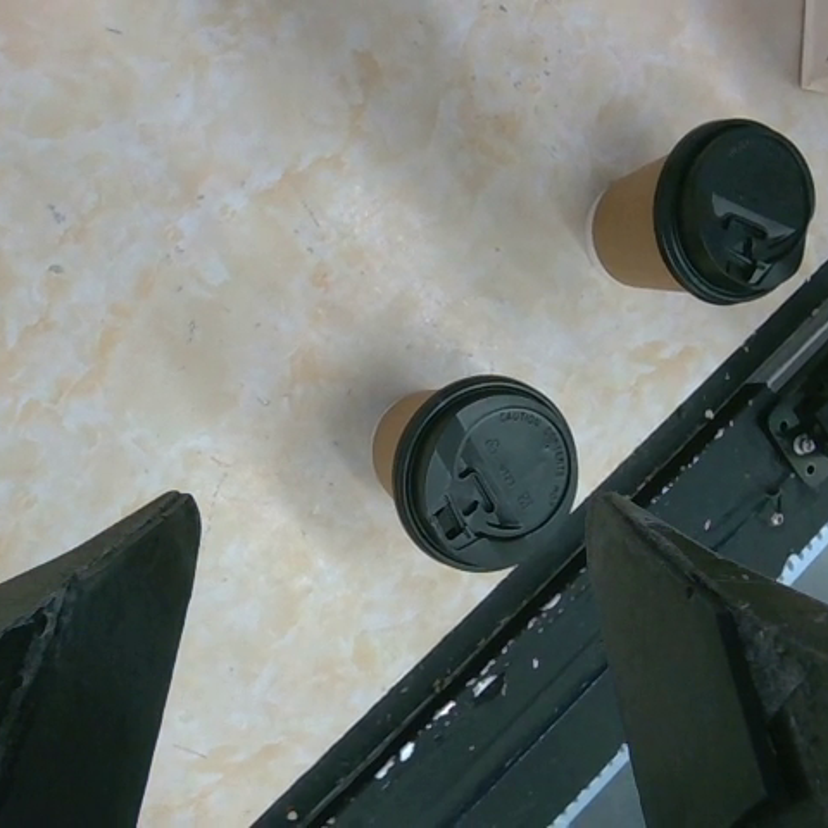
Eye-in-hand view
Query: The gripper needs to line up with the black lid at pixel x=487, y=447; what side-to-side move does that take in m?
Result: Close to 0.042 m right.
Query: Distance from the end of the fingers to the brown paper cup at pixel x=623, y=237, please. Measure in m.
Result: 0.298 m from the fingertips.
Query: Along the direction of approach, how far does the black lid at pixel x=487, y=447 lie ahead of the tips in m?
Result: Roughly 0.119 m.
